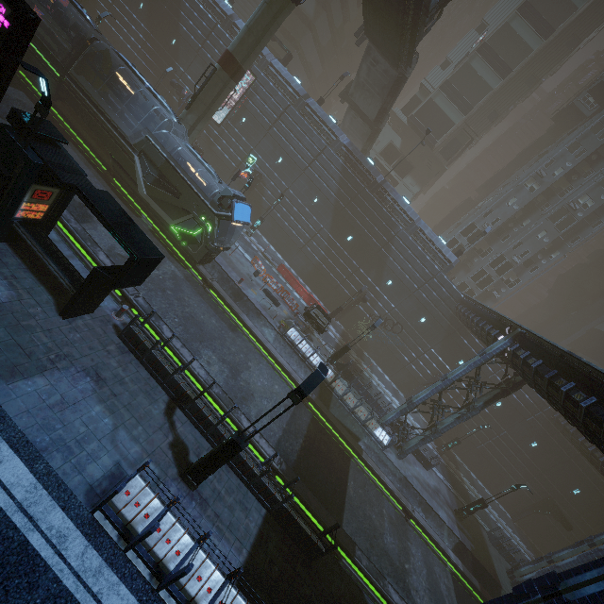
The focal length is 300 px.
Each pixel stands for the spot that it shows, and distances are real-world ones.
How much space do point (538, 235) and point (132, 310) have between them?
49104 mm

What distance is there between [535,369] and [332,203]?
24.3 meters

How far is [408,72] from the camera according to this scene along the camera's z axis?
93.5 feet

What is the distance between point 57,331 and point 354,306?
2813 cm

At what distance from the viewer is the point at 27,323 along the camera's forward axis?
909 cm

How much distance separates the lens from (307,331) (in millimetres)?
25750

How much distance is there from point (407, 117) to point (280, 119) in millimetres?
25610

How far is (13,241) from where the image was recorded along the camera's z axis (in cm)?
1053

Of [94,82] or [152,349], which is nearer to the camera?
[152,349]

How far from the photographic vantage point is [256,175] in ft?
107

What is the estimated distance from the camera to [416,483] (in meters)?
21.8

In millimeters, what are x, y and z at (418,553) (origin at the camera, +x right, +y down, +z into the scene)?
(7007, 15121, 18156)

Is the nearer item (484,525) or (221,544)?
(221,544)

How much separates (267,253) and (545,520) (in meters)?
42.7

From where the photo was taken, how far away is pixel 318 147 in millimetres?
32531

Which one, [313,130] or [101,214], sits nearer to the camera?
[101,214]

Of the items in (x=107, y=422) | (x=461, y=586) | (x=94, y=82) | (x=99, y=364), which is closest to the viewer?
(x=107, y=422)

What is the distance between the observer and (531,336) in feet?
60.6

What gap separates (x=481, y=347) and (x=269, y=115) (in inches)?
1338

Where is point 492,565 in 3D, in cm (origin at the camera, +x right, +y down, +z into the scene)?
(1387, 1924, 2203)

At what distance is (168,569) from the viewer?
24.2 feet

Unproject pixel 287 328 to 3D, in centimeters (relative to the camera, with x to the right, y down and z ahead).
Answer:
(-109, 200, 2250)

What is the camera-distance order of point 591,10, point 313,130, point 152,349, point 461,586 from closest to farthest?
1. point 152,349
2. point 461,586
3. point 313,130
4. point 591,10
